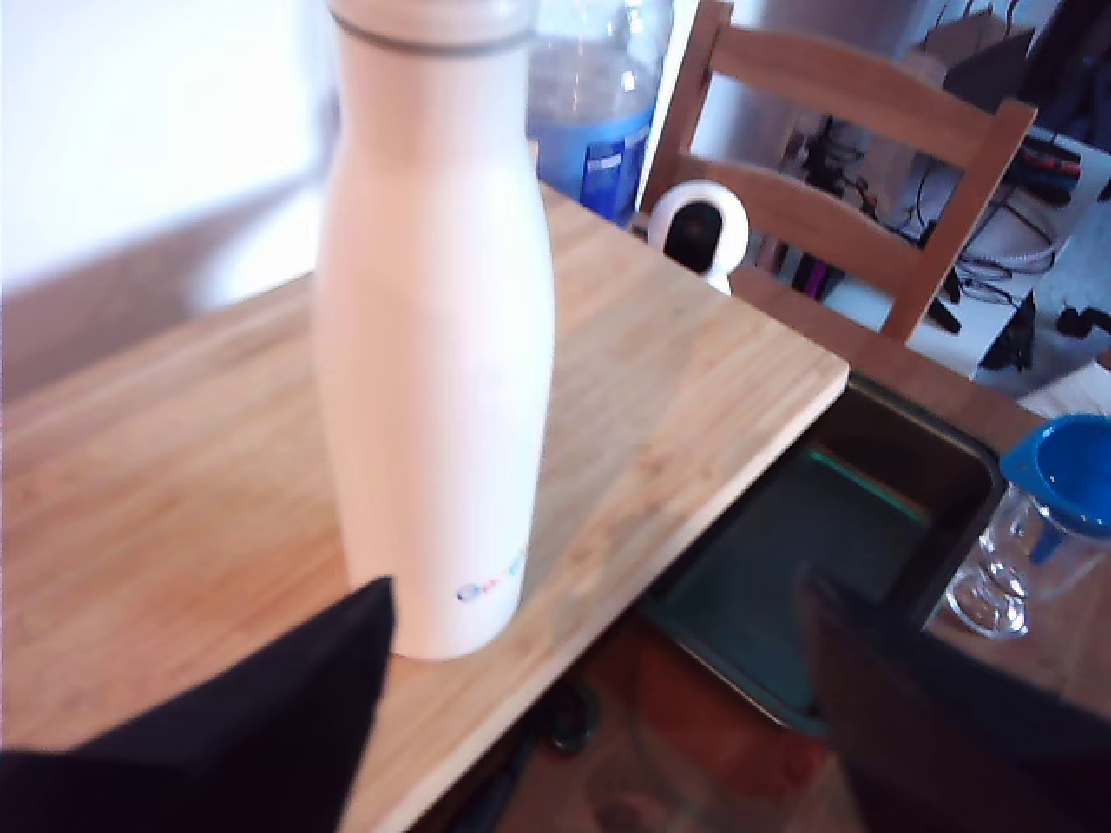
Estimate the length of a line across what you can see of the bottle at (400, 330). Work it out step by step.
Actual size ≈ 6.4 cm
Edge pixels: (313, 330), (554, 330)
Apparent size = 554 − 313 = 241 px
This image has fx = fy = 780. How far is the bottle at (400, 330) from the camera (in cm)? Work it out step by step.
Distance from the camera = focal length × actual size / apparent size = 780 × 6.4 / 241 = 20.7 cm
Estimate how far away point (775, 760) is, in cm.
43.8
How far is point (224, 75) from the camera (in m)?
0.495
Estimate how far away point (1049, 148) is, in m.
1.656
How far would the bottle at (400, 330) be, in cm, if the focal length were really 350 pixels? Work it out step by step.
Distance from the camera = focal length × actual size / apparent size = 350 × 6.4 / 241 = 9.3 cm
